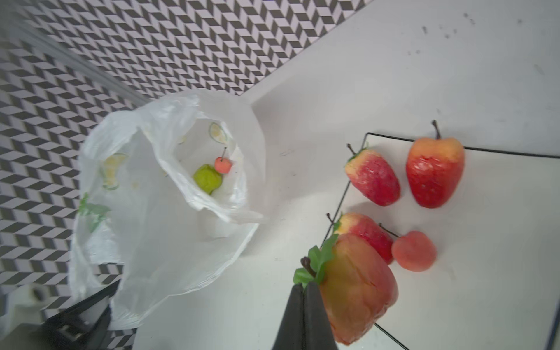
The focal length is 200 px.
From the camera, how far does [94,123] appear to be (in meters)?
0.61

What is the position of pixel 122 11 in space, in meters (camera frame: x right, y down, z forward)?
(-0.394, -0.366, 0.467)

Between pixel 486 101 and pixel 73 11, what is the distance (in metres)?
0.83

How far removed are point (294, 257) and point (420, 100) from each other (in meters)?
0.29

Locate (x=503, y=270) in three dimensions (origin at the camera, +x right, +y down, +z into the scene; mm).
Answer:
(202, 82, 182)

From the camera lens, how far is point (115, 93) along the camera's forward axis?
643mm

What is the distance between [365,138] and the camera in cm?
31.5

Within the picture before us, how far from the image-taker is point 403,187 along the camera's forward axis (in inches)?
10.08

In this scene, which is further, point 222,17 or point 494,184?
point 222,17

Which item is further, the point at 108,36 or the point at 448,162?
the point at 108,36

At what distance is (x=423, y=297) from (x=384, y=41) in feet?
1.27

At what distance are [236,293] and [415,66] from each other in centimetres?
47.0

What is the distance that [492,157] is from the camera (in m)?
0.21

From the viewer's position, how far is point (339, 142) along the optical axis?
34.4 cm

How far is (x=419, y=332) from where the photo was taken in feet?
0.66

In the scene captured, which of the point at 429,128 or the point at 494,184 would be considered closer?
the point at 494,184

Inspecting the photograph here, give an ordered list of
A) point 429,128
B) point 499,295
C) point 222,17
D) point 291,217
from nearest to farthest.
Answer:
point 499,295 < point 429,128 < point 291,217 < point 222,17

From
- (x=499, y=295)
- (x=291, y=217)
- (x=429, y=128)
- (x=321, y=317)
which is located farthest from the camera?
(x=291, y=217)

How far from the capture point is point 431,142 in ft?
0.69

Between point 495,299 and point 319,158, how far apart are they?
0.26 meters

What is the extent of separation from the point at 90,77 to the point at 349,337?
2.979 feet

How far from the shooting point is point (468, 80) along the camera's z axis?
25.8cm

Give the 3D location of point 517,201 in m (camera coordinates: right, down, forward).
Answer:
(0.226, 0.023, 0.192)
